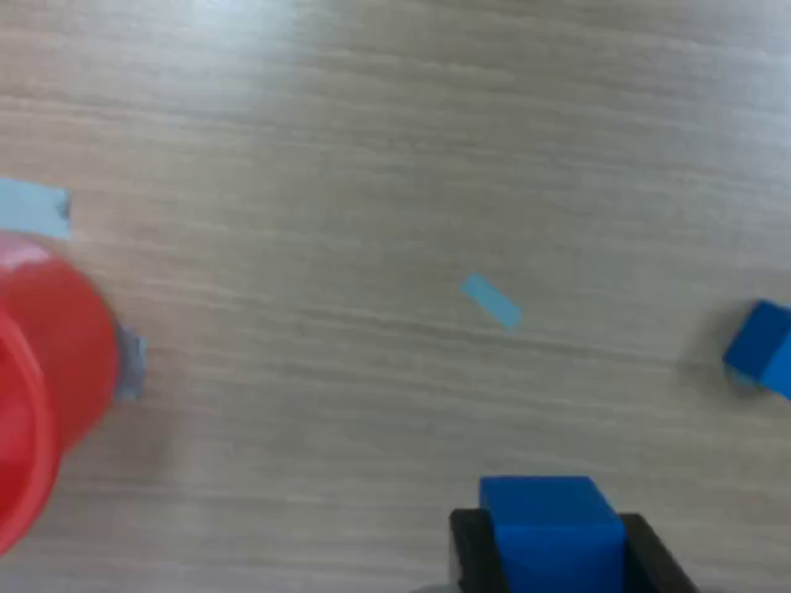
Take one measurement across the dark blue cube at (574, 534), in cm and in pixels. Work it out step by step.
Real size ~ 2.5 cm
Edge pixels: (494, 534), (624, 534)
Apparent size = 624 - 494 = 130 px
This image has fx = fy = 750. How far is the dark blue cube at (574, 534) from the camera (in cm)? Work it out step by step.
Depth = focal length * real size / apparent size = 750 * 2.5 / 130 = 14.4 cm
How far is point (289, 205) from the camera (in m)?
0.252
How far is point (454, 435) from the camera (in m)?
0.269
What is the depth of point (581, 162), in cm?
25.0
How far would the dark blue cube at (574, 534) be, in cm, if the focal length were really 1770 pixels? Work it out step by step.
Depth = focal length * real size / apparent size = 1770 * 2.5 / 130 = 34.0 cm
